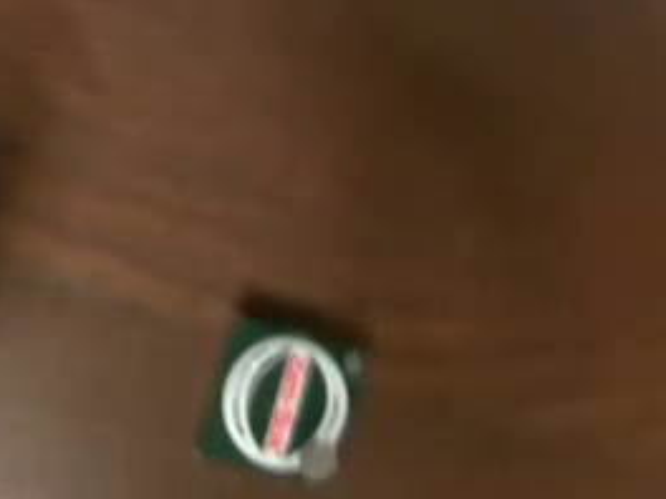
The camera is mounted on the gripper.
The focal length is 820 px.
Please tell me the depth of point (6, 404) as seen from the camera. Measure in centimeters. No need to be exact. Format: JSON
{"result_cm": 34}

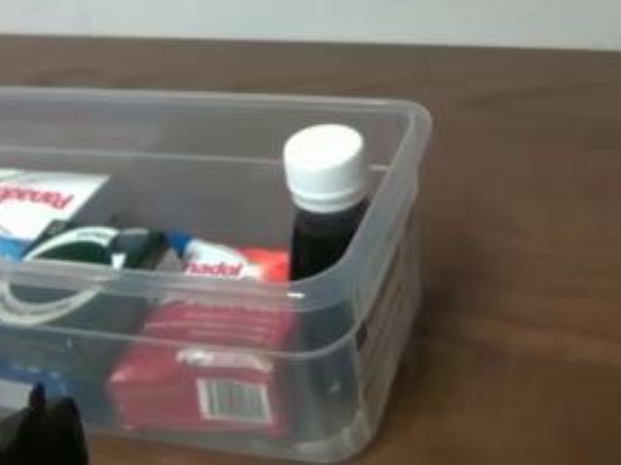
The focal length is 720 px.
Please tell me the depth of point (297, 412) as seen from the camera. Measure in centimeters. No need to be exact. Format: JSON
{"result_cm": 27}

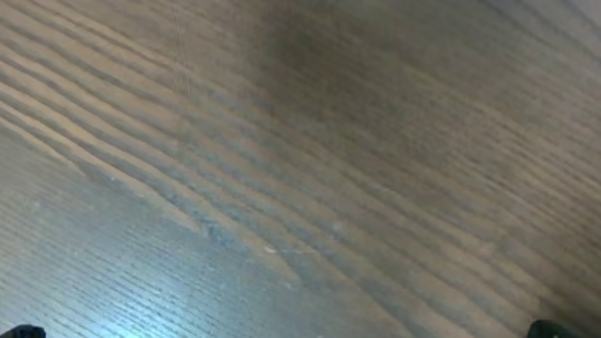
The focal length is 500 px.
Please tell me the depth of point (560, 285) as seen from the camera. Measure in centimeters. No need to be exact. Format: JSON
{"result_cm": 30}

